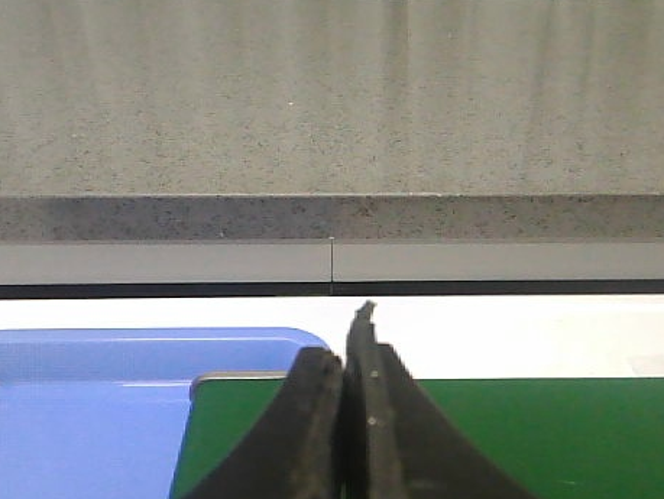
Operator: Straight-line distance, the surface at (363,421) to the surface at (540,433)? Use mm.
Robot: Between the surface at (363,421) and the surface at (540,433), the distance is 296 millimeters.
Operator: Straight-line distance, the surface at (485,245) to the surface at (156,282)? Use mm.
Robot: Between the surface at (485,245) and the surface at (156,282), the distance is 267 millimeters.
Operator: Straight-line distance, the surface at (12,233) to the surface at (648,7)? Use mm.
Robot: Between the surface at (12,233) and the surface at (648,7), the distance is 935 millimeters.
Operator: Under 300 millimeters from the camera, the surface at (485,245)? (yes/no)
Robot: no
